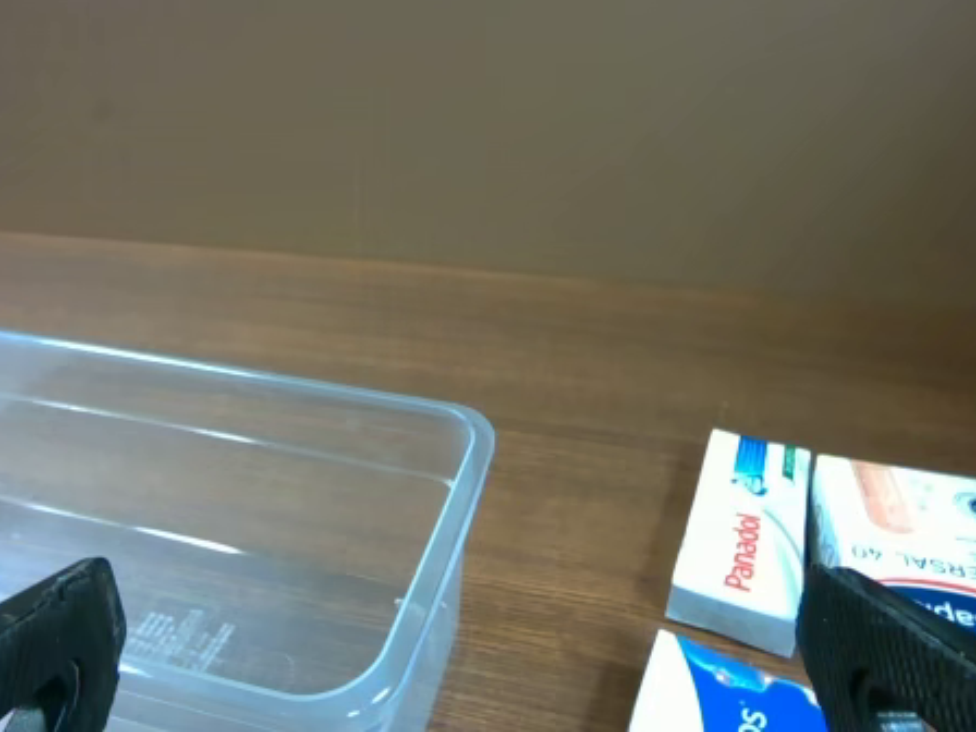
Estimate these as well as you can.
Question: Set the gripper width for the box at [739, 567]: how wide is it? Give it in m. A rough figure will do.
Answer: around 0.05m

Question: depth of the container
Give it in m. A rough figure will do.
Answer: around 0.34m

